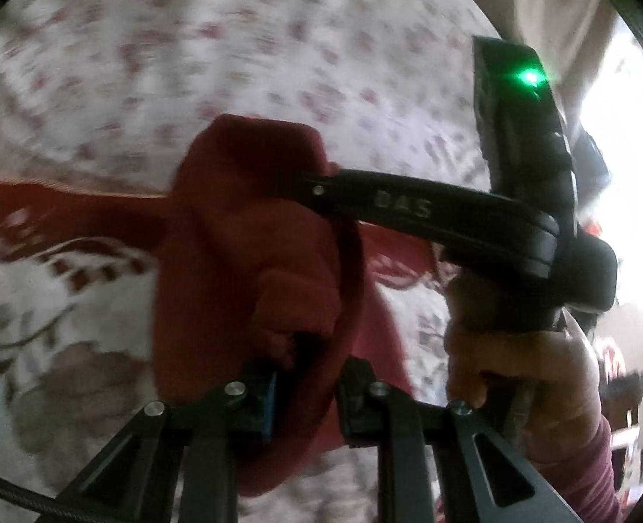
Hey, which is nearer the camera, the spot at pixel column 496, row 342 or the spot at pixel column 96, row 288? The spot at pixel column 496, row 342
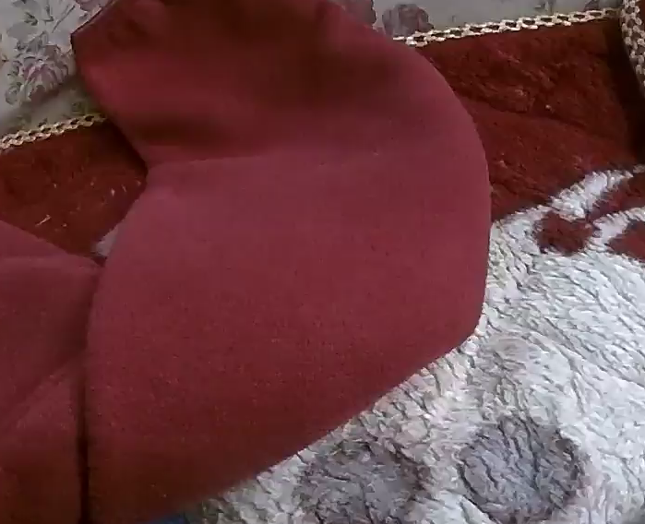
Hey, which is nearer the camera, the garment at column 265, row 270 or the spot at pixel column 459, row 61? The garment at column 265, row 270
